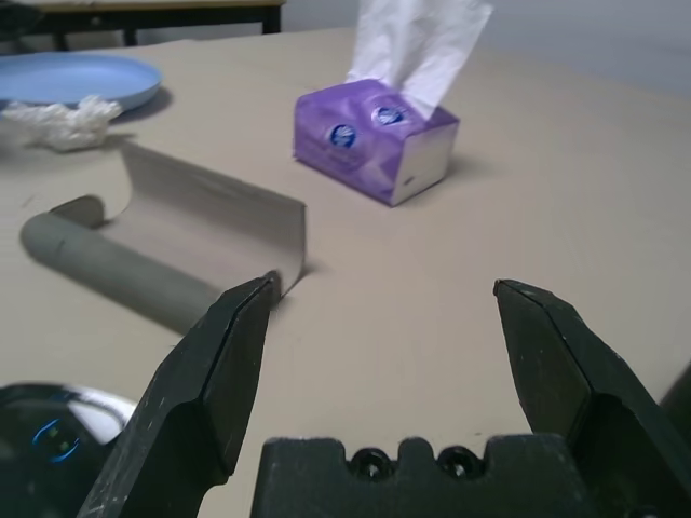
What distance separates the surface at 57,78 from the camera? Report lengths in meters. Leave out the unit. 0.517
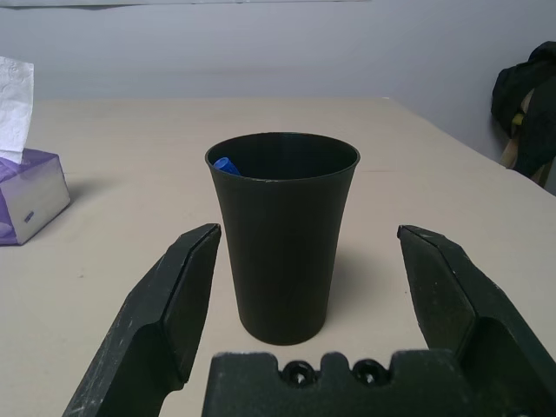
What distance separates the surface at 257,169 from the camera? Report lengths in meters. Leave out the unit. 0.227
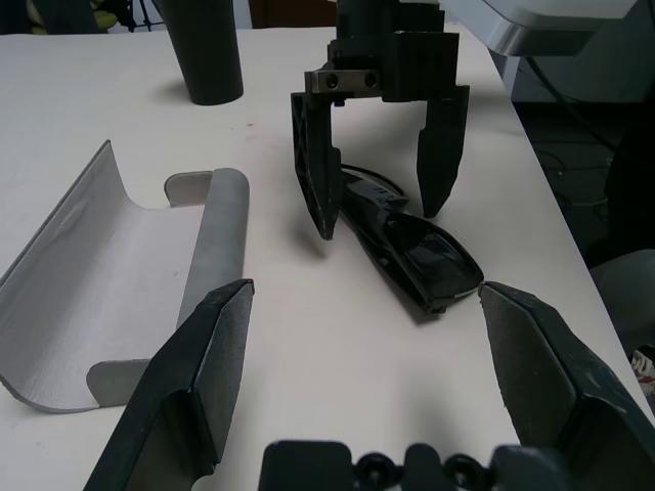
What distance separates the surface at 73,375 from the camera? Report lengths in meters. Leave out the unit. 0.176
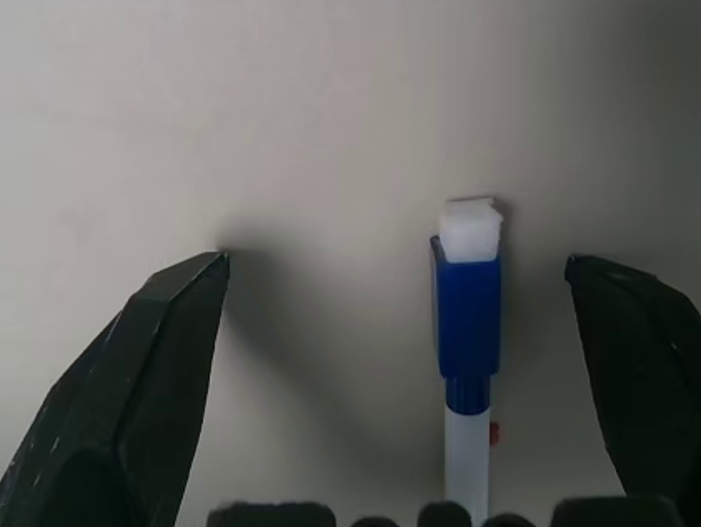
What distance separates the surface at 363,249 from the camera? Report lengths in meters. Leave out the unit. 0.128
